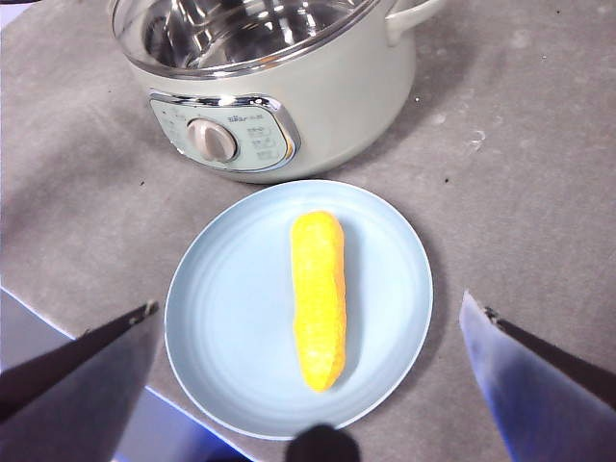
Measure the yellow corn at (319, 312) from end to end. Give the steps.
Physical size ≈ 12.8 cm
Endpoints: (316, 212), (322, 391)
Size in the image = √((322 - 316)² + (391 - 212)²) = 179 px
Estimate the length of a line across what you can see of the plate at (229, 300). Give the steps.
Physical size ≈ 19.1 cm
Endpoints: (271, 187), (323, 421)
Size in the image = √((323 - 271)² + (421 - 187)²) = 240 px
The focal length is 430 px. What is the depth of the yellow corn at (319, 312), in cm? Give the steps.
Depth = focal length · physical size / size in the image = 430 · 12.8 / 179 = 30.7 cm
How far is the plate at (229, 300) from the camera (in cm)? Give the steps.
Depth = focal length · physical size / size in the image = 430 · 19.1 / 240 = 34.2 cm
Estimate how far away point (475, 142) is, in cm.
38.4
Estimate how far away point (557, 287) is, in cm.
30.3
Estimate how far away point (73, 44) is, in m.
0.636
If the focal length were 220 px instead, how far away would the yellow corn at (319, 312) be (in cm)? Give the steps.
Depth = focal length · physical size / size in the image = 220 · 12.8 / 179 = 15.7 cm
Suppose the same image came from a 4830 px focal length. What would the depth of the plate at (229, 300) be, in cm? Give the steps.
Depth = focal length · physical size / size in the image = 4830 · 19.1 / 240 = 384.4 cm
